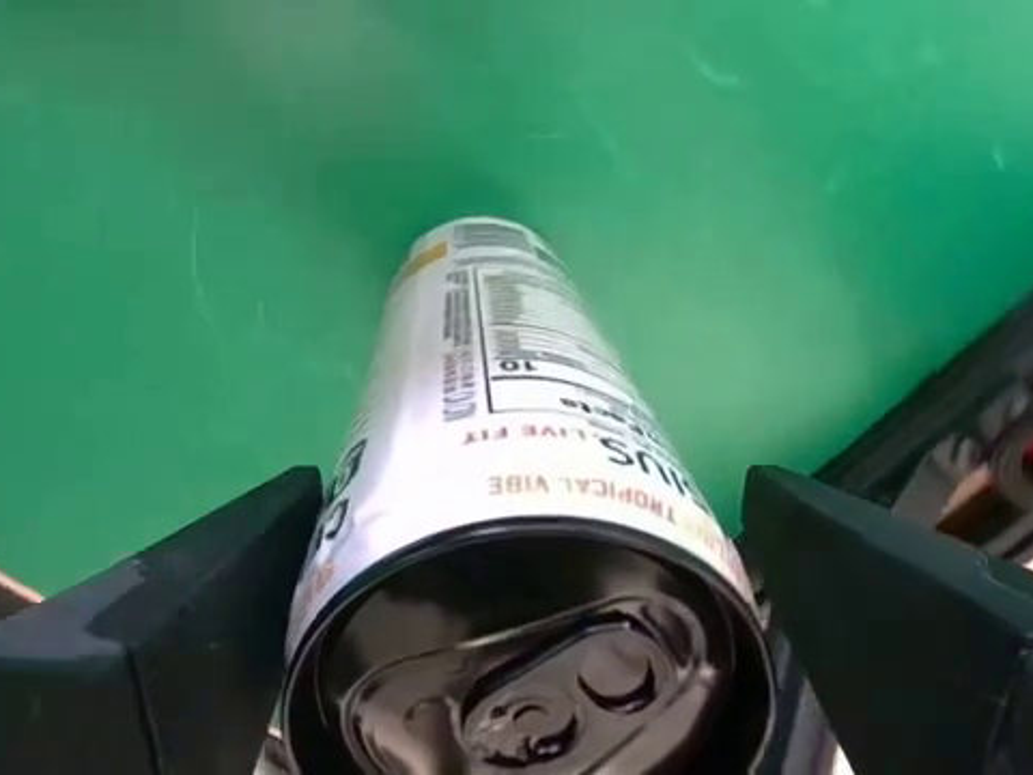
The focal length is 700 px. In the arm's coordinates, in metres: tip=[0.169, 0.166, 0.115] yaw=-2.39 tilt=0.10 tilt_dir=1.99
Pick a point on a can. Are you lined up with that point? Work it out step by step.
Can: pixel (511, 474)
Spot straight below the gripper: (556, 508)
Offset right in the image ≈ -0.007 m
Offset up in the image ≈ 0.023 m
Image right, in the arm's axes = (cos(yaw), sin(yaw)) = (cos(-2.39), sin(-2.39)) = (-0.731, -0.683)
Image up, in the arm's axes = (-sin(yaw), cos(yaw)) = (0.683, -0.731)
Move = offset right × image right + offset up × image up = -0.007 × (-0.731, -0.683) + 0.023 × (0.683, -0.731) = (0.021, -0.012) m
New position = tip + move = (0.169, 0.166) + (0.021, -0.012) = (0.190, 0.154) m
Distance to move = √(0.021² + (-0.012)²) = 0.024 m
Lined up (within 0.02 m)? 0.024 ≥ 0.02, so no
